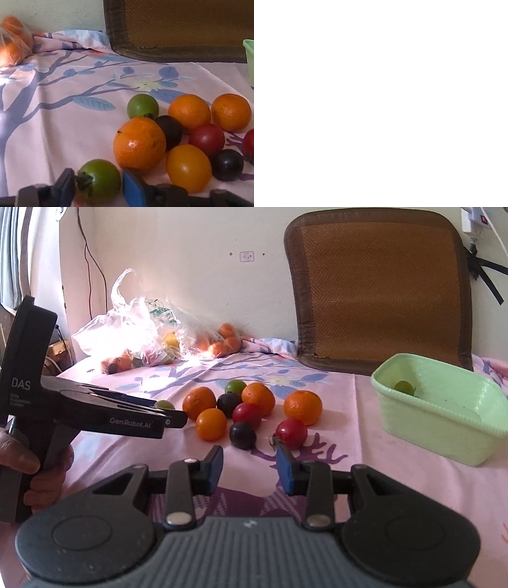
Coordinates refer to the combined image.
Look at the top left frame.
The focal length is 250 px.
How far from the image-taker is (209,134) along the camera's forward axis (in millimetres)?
184

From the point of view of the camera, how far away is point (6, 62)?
0.31m

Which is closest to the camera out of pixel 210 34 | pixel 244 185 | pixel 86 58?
pixel 244 185

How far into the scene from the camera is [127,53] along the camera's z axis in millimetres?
397

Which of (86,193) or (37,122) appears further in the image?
(37,122)

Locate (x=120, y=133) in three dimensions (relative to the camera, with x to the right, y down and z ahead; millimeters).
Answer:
(-4, 20, 172)

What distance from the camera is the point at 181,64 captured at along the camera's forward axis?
37.7cm

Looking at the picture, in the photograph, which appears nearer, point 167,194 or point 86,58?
point 167,194

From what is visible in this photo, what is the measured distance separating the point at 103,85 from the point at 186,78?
115 mm

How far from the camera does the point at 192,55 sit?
0.41 meters

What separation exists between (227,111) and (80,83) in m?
0.17

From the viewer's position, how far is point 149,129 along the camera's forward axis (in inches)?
6.56

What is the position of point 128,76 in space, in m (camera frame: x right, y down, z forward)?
(0.002, -0.034, 0.318)

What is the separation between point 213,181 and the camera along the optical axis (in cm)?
17.3

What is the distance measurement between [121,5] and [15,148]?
0.32 m

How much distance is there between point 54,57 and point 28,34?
6.1cm

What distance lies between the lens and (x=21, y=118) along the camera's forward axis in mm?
214
